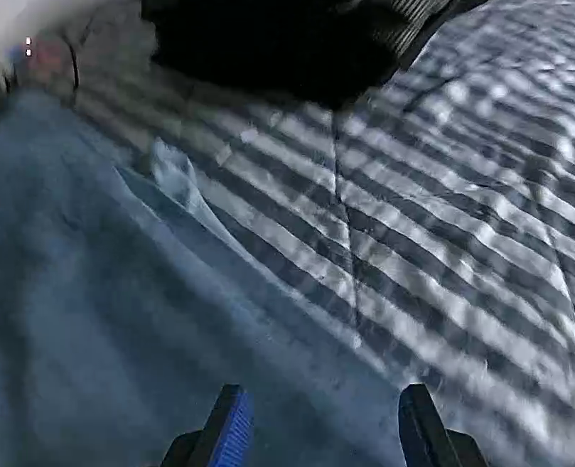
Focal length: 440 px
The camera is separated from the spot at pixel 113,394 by 0.16 m.
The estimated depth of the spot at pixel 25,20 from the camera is 0.46 m.
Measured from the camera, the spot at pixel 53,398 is 0.17 m away.
